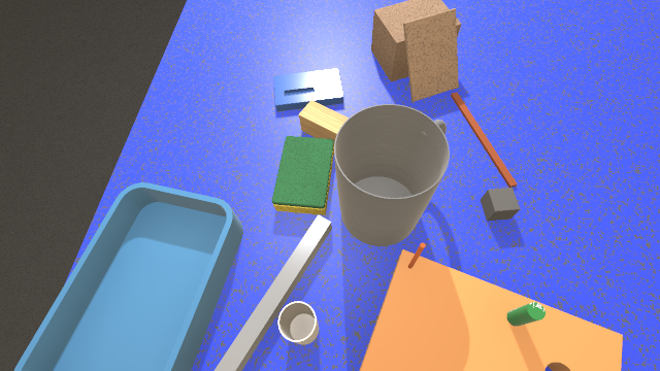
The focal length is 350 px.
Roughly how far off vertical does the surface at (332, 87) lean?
90 degrees.
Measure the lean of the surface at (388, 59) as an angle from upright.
0 degrees.
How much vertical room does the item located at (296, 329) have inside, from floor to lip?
2 inches.
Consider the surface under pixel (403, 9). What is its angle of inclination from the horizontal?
0 degrees.
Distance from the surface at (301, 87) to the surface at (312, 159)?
5 inches.
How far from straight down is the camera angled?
28 degrees.
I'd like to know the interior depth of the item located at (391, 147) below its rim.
5 inches.
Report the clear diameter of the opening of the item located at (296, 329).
1 inch.
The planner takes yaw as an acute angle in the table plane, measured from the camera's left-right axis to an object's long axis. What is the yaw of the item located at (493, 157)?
73 degrees.
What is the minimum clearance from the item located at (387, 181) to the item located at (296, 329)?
3 inches.
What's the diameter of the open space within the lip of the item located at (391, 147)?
4 inches.
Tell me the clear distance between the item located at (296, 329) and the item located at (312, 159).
4 inches.
